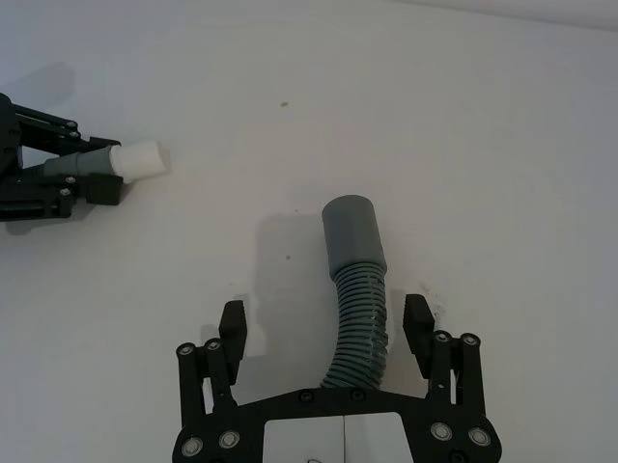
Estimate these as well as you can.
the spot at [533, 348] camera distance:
18.5 centimetres
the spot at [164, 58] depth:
29.5 centimetres
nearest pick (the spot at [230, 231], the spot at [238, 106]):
The spot at [230, 231]
